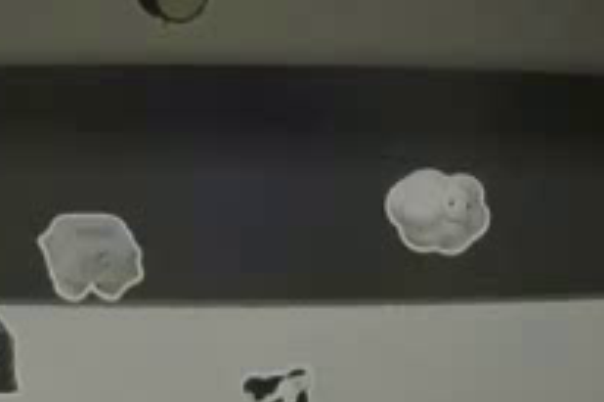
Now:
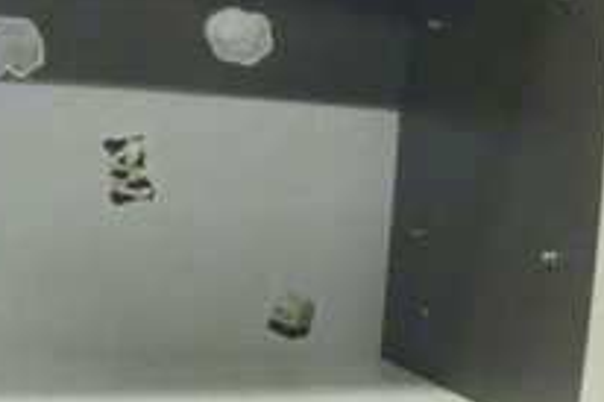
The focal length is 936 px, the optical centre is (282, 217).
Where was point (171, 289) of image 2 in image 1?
out of view
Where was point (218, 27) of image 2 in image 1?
[404, 202]
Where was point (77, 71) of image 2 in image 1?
[196, 283]
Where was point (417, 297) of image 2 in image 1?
out of view
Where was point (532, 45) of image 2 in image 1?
out of view
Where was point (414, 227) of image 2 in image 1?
out of view
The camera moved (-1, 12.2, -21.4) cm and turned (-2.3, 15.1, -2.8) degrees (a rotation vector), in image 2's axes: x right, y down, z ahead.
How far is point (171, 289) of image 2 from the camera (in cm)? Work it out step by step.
In image 1: out of view, so can't triangulate
Depth: about 64.7 cm
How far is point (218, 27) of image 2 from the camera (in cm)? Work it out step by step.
In image 1: (404, 202)
Lens distortion: too large to triangulate
Depth: about 63.8 cm
